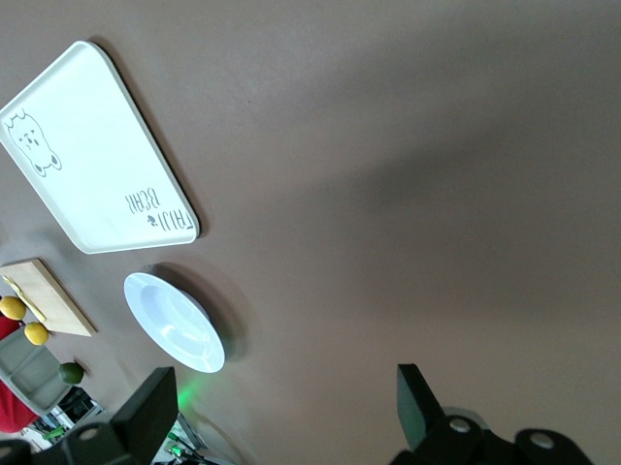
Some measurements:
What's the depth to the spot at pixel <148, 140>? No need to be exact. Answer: 444 millimetres
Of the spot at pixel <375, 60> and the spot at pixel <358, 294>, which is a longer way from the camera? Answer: the spot at pixel <358, 294>
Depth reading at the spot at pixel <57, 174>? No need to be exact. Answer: 617 millimetres
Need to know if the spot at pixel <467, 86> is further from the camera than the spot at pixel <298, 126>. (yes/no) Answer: no
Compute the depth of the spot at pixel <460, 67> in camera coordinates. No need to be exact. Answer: 257 millimetres
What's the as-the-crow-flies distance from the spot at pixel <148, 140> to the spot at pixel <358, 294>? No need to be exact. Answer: 305 millimetres
